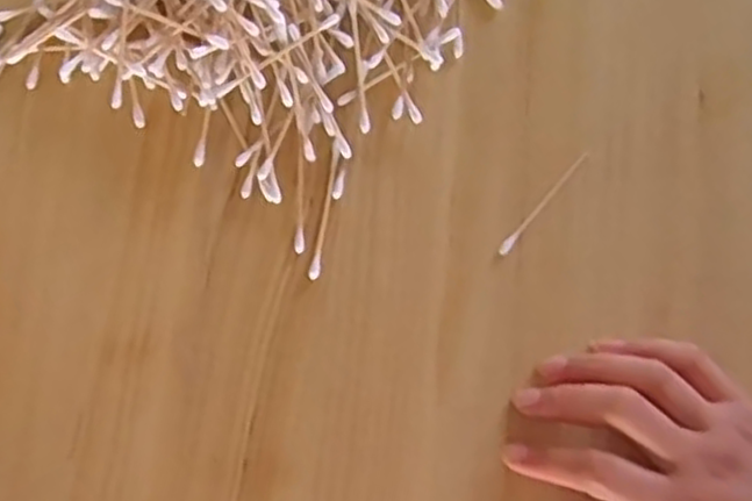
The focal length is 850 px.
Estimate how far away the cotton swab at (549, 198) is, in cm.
43.0
